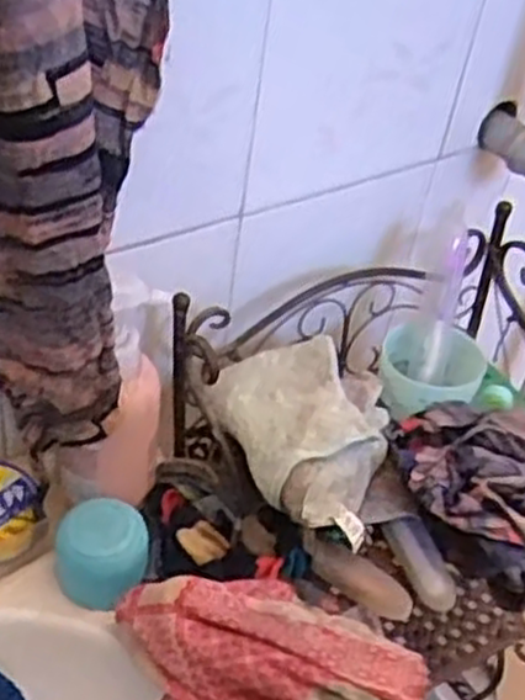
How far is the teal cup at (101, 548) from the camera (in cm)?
65.1
